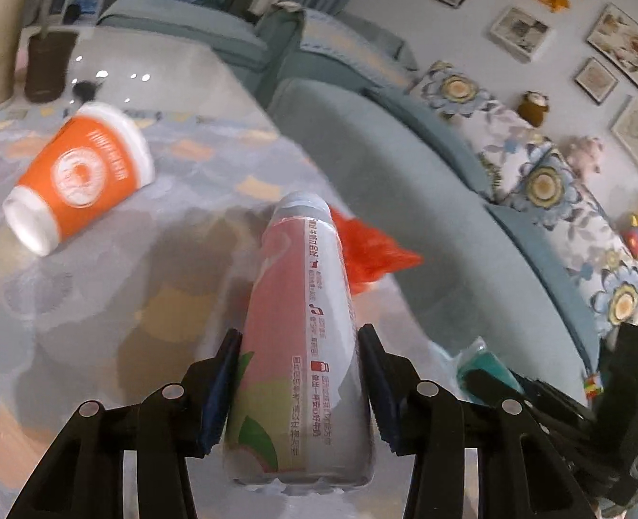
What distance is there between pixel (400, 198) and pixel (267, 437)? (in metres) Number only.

0.660

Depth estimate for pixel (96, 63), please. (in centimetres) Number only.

32.7

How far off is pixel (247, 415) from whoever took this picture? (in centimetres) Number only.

7.7

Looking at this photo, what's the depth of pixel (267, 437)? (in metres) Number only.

0.069

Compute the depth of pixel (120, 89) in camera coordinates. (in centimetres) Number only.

31.0

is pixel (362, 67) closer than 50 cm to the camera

no

